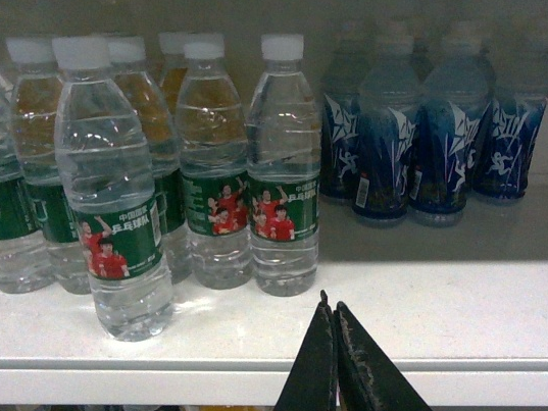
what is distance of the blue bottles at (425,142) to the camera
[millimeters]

463 mm

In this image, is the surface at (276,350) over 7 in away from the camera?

yes

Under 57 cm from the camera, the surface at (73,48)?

yes

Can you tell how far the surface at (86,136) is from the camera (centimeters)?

27.1 cm

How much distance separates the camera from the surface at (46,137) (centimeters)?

32.8 cm

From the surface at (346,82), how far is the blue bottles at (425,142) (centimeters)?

11.6 cm

